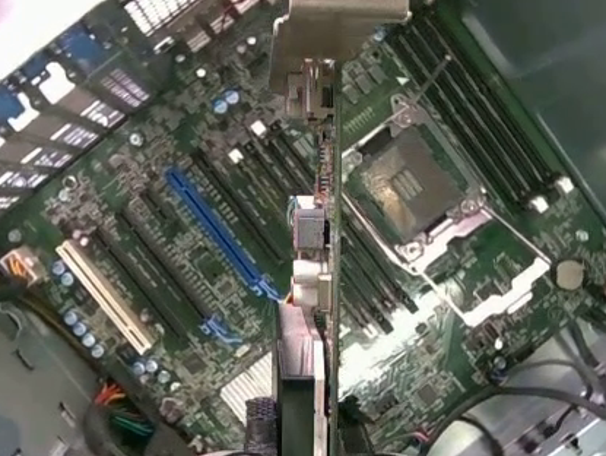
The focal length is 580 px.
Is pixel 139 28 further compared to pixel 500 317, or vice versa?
pixel 500 317

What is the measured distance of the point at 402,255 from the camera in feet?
1.24

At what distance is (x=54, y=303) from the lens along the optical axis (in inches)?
14.47

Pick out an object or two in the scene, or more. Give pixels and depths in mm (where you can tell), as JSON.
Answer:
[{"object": "processor socket", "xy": [402, 183], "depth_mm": 378}, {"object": "gpu", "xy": [308, 307]}]

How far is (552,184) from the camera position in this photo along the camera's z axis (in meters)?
0.37

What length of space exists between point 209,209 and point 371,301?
12.2cm

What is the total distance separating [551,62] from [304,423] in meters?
0.28

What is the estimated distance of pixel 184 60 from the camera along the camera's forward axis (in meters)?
0.36

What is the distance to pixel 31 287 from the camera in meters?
0.35

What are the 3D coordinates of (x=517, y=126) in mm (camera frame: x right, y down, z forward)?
(139, -66, 379)

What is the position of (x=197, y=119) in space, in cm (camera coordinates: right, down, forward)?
(-6.8, -7.0, 36.8)

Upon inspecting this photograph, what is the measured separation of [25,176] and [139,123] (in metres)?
0.08

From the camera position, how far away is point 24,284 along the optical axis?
1.058ft

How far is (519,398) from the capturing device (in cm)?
40.0

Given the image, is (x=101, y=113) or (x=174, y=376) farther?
(x=174, y=376)

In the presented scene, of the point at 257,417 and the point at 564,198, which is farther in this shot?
the point at 564,198

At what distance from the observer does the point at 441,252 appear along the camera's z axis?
14.67 inches

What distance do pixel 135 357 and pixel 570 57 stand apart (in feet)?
1.02
